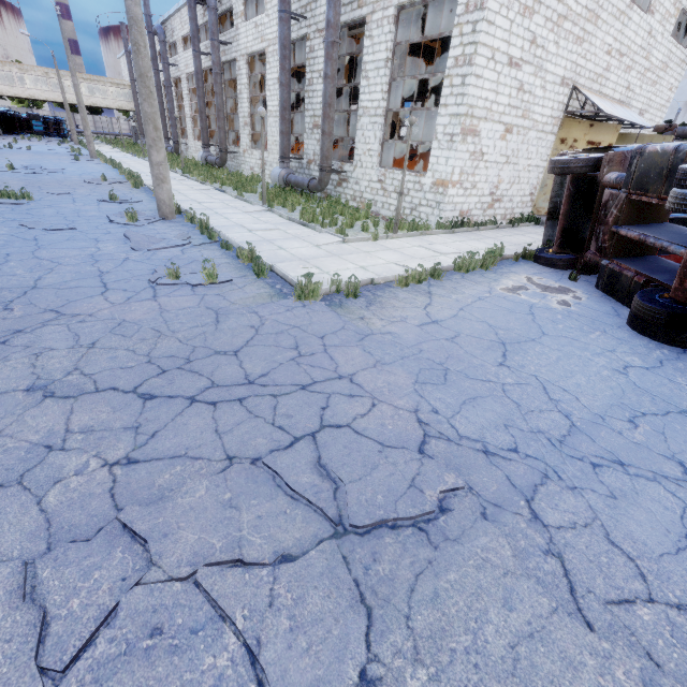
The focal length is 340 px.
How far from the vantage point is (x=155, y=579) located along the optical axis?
2047 millimetres

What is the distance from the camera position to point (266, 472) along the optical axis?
2885 millimetres

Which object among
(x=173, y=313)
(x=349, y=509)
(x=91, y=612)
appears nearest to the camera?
(x=91, y=612)

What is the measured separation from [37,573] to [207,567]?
105 centimetres

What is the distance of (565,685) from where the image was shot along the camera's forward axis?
71.1 inches

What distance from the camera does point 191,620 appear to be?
74.7 inches

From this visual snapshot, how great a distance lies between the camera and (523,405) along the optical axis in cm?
399

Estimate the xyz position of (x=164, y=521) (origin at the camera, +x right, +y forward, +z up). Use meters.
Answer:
(-1.23, 2.37, -1.23)

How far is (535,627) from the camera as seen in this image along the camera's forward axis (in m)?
2.03

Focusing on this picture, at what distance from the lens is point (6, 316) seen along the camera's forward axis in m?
4.77

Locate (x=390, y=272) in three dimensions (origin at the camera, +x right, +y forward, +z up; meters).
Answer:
(1.09, 7.98, 1.66)

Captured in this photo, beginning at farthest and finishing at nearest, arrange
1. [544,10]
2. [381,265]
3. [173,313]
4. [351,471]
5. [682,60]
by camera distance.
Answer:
[682,60] > [544,10] > [381,265] > [173,313] > [351,471]

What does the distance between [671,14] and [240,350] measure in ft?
82.6

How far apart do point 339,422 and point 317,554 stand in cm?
134

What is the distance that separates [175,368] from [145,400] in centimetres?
60

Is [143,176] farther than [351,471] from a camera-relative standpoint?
Yes

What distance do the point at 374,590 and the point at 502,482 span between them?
4.91 ft

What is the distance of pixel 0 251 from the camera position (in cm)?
699

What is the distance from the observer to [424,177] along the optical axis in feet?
42.5

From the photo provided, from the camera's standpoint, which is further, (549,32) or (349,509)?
(549,32)

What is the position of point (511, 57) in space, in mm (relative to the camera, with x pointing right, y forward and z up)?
(5525, 11297, 9408)

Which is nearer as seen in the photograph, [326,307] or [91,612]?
[91,612]

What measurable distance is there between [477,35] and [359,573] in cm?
1396
